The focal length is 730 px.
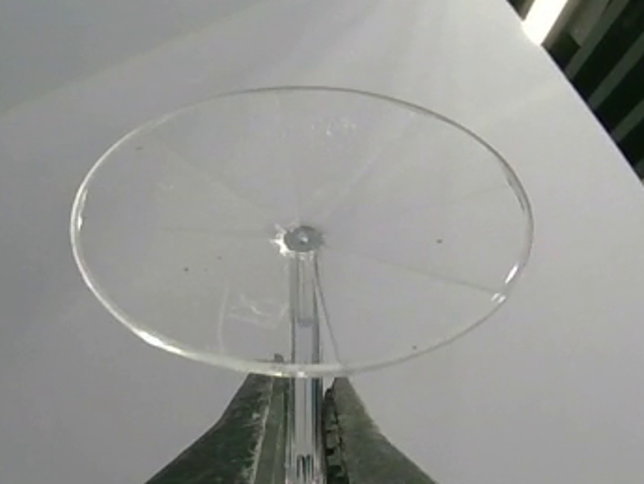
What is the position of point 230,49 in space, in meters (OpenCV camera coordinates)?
(-0.100, -0.208, 0.813)

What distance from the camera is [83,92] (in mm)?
793

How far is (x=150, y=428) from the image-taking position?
2.190 feet

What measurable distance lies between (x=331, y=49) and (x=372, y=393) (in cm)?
37.6

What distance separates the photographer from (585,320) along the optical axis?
703mm

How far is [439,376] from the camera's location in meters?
0.68

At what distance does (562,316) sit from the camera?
704 mm

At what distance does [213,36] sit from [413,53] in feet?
0.72

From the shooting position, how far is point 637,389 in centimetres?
68.1

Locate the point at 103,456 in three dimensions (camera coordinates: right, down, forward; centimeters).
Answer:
(-20.2, 19.8, 65.9)

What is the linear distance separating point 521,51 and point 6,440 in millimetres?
661

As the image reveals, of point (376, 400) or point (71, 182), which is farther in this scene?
point (71, 182)

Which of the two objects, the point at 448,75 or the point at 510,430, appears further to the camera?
the point at 448,75

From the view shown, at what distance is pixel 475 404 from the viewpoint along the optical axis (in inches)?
26.57

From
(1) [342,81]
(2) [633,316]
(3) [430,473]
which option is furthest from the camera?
(1) [342,81]

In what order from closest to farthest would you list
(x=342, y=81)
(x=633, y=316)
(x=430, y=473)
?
(x=430, y=473) < (x=633, y=316) < (x=342, y=81)

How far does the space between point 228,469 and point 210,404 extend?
0.60 m

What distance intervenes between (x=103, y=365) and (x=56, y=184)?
0.20 meters

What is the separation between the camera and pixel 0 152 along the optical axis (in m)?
0.77

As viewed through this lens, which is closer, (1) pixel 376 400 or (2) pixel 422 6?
(1) pixel 376 400

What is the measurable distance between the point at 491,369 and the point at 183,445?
0.30m

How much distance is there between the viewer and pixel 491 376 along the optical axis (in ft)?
2.24

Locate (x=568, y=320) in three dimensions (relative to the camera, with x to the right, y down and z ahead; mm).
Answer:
(237, 76, 703)
